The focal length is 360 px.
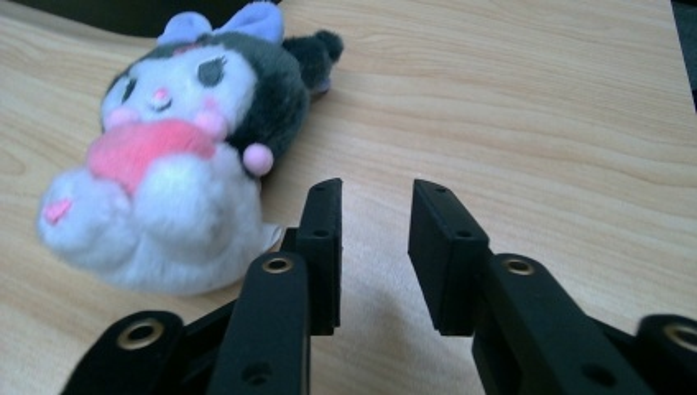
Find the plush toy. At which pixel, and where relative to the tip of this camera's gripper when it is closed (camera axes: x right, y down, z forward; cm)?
(178, 155), offset (-5.1, -1.7, -2.3)

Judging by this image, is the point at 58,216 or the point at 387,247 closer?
the point at 58,216

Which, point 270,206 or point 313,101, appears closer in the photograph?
point 270,206

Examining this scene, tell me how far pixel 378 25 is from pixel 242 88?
5.41 inches

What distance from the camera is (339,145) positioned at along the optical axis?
0.534 ft

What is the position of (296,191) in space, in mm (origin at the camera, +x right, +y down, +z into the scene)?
(-21, -2, 148)

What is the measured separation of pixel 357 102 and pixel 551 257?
0.361 ft

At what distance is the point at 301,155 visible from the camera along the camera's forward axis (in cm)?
15.9

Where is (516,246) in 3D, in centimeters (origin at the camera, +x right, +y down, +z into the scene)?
(6.5, 1.9, 13.7)

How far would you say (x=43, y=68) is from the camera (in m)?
0.187

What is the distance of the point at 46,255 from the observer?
129 millimetres

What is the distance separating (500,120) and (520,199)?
4.7 centimetres

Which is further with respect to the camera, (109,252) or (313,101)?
(313,101)

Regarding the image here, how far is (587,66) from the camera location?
0.202 meters

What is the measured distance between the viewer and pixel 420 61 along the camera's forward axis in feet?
0.654

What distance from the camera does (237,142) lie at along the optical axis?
11.4 cm

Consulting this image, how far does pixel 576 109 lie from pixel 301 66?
0.463ft

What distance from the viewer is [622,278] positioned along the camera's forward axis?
13.1cm
